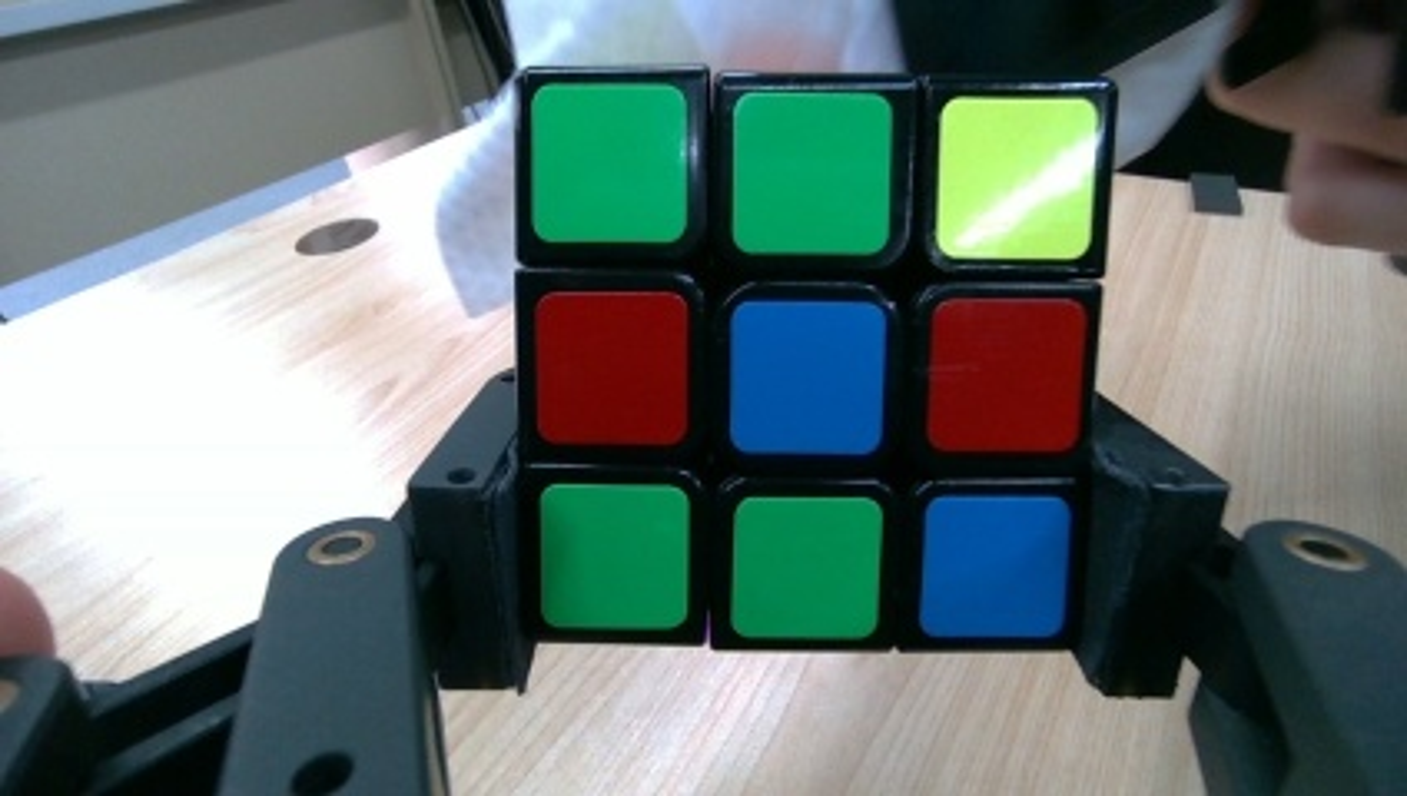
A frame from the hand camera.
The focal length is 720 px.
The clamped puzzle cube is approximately 0.061 meters in width.
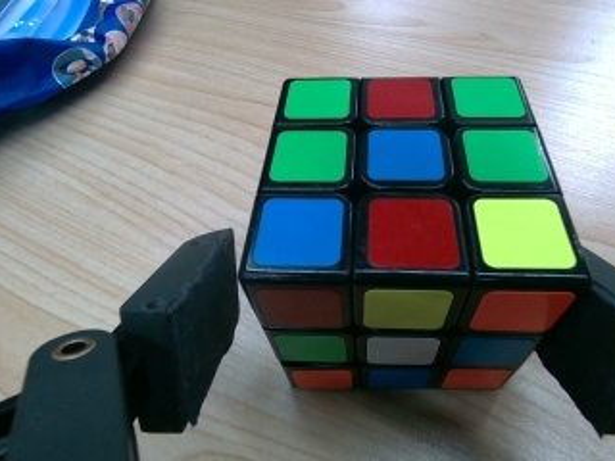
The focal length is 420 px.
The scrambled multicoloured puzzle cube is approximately 0.051 meters in width.
